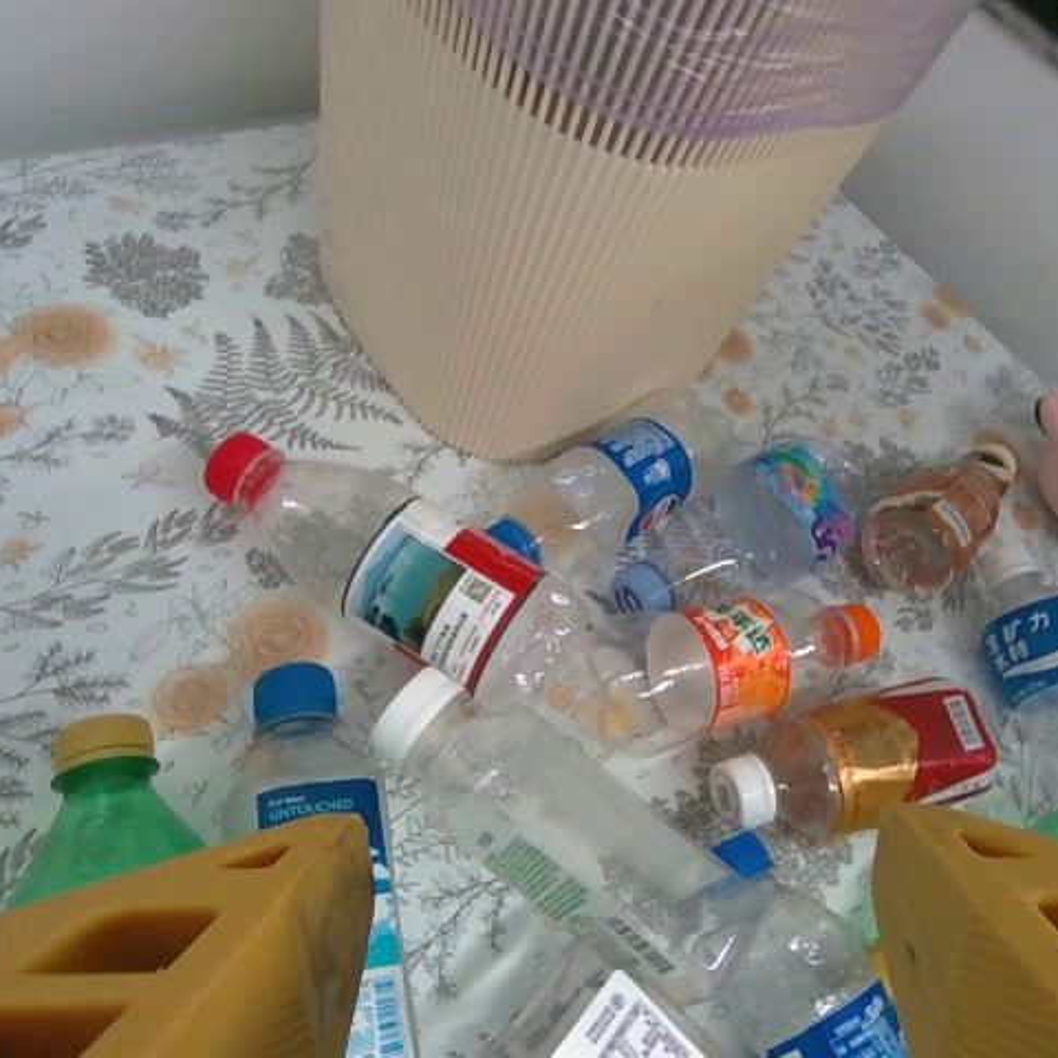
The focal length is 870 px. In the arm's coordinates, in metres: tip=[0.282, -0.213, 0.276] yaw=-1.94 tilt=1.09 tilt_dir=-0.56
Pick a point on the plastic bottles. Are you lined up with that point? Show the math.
Plastic bottles: pixel (638, 660)
Spot straight below the gripper: (389, 1038)
Gap right in the picture: about 0.092 m
Gap up in the picture: about 0.153 m
Picture right, in the arm's axes = (cos(yaw), sin(yaw)) = (cos(-1.94), sin(-1.94)) = (-0.361, -0.933)
Picture up, in the arm's axes = (-sin(yaw), cos(yaw)) = (0.933, -0.361)
Move = gap right * picture right + gap up * picture up = 0.092 * (-0.361, -0.933) + 0.153 * (0.933, -0.361) = (0.110, -0.141) m
Target = tip + move = (0.282, -0.213) + (0.110, -0.141) = (0.392, -0.354) m
Distance to move = sqrt(0.110^2 + (-0.141)^2) = 0.179 m
Lined up (within 0.02 m)? 0.179 >= 0.02, so no
